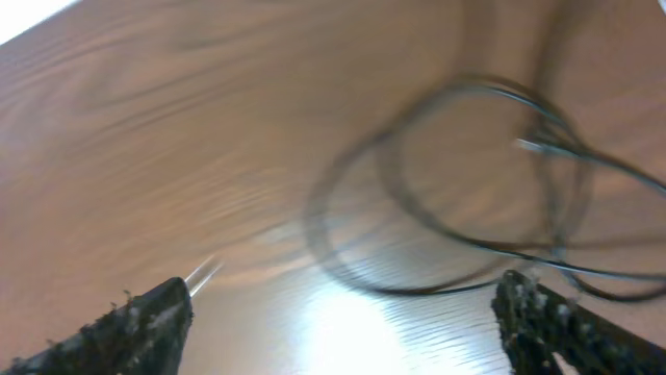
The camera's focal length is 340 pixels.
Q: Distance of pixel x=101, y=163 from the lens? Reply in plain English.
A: Pixel x=101, y=163 lies at roughly 13.9 inches from the camera.
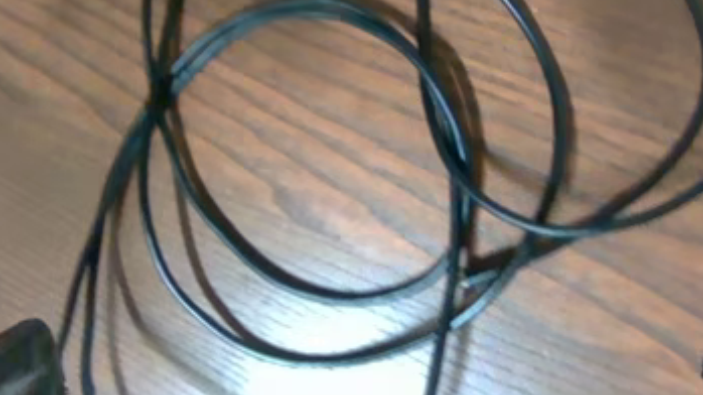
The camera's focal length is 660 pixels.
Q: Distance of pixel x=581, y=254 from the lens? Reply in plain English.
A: Pixel x=581, y=254 lies at roughly 10.0 inches from the camera.
